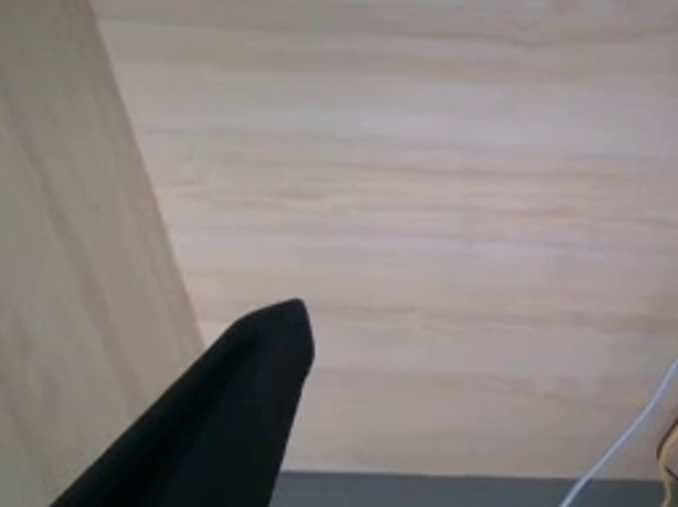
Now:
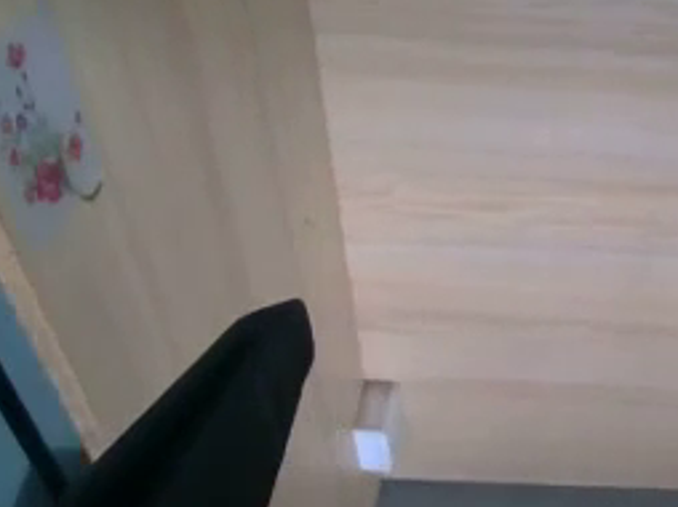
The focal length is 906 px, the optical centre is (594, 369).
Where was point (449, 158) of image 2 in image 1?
[254, 143]
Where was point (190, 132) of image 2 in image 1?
out of view
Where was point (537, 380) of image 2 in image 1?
[385, 367]
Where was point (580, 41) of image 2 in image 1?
[362, 24]
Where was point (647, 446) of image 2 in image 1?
[507, 435]
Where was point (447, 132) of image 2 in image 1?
[247, 117]
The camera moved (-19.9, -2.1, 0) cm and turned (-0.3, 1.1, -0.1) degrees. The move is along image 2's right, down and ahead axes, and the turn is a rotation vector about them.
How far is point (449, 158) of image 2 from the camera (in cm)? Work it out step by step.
In image 1: (254, 143)
Lens distortion: small
Without the rotation = (254, 143) rotated by (0.3, -1.1, 0.1) degrees = (234, 136)
Parallax in x = 234 − 449 = -215 px
Pixels from centre = 234 − 594 = -360 px
Depth = (focal length × move right − pixels from centre × move ahead) ÷ parallax = (906 × (-19.9) − (-360) × 0) ÷ (-215) = (-18029.4 − 0) ÷ (-215) = -18029.4 ÷ (-215) = 83.9 cm
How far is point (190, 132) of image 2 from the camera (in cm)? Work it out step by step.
In image 1: out of view, so can't triangulate
Depth ≈ 51.7 cm
